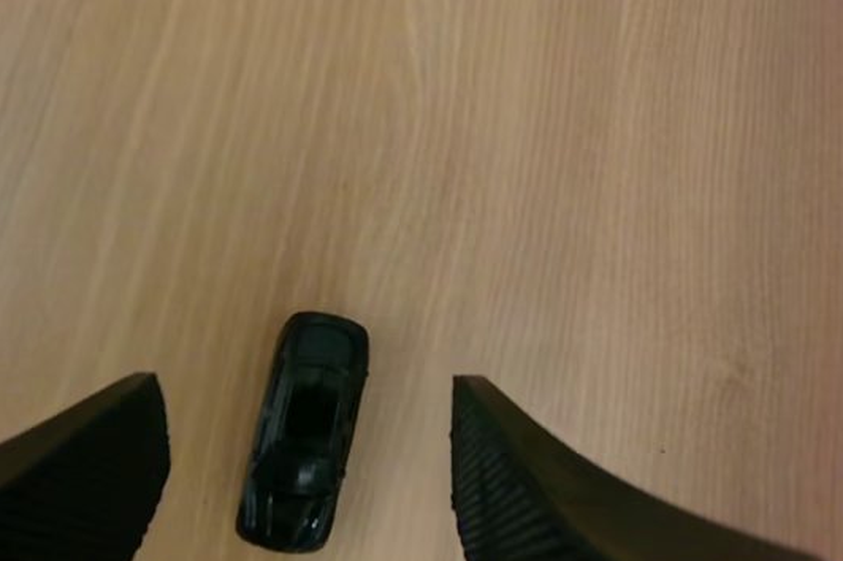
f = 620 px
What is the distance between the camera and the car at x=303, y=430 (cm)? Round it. approximately 17 cm
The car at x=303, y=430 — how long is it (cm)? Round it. approximately 7 cm
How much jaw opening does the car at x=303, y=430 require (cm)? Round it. approximately 3 cm
